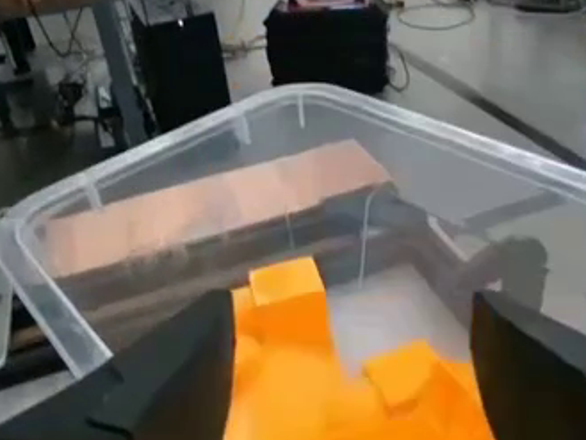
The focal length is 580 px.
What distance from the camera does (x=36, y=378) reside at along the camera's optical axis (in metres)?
0.368

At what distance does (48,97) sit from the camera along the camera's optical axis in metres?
2.456

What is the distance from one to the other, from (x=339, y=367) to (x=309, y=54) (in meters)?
2.346

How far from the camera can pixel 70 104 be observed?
2331 millimetres

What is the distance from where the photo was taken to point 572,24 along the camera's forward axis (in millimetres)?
2954

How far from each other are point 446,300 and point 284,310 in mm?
125

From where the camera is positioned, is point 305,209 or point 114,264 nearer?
point 114,264

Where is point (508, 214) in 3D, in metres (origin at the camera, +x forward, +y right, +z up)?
(0.252, 0.094, 0.002)

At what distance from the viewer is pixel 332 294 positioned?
15.23 inches

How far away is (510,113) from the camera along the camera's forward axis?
2283mm

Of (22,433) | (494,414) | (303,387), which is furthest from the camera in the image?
(303,387)

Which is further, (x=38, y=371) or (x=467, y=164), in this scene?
(x=38, y=371)

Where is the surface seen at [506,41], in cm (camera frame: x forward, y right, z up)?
(285.9, 105.7, 88.0)

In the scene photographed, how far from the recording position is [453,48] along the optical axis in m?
2.855

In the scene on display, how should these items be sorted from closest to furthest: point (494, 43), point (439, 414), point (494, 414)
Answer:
1. point (494, 414)
2. point (439, 414)
3. point (494, 43)

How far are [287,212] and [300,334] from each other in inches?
2.96

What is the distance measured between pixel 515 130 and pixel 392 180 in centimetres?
205.8

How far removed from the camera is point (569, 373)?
0.244ft

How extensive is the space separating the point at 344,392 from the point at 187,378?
0.613 feet

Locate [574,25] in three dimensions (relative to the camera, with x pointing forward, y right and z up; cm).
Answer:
(292.9, 143.0, 98.6)

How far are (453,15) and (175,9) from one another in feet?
6.165

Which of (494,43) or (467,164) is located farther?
(494,43)

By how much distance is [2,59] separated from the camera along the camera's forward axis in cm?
281.8
